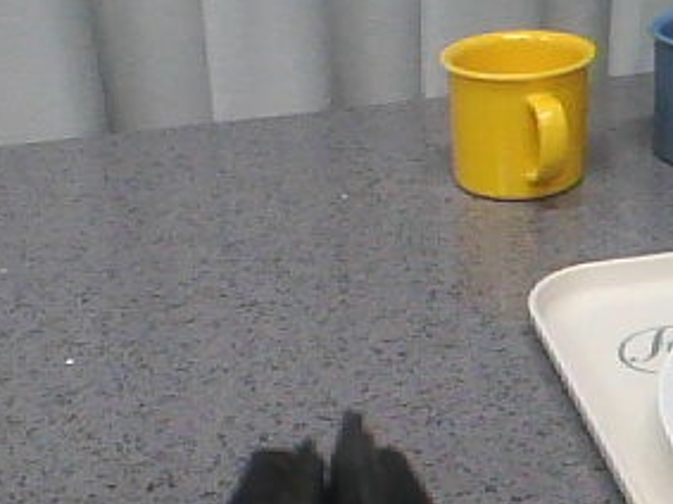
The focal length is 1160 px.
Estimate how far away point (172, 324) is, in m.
0.50
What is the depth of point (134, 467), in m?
0.41
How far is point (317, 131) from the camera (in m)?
0.70
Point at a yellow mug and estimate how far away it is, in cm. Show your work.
Location: (517, 82)
Edges: (450, 115), (586, 115)
Apparent span = 586 - 450 = 136 px
Actual span ≈ 6.6 cm
Distance = focal length × actual span / apparent span = 1160 × 6.6 / 136 = 56.3 cm
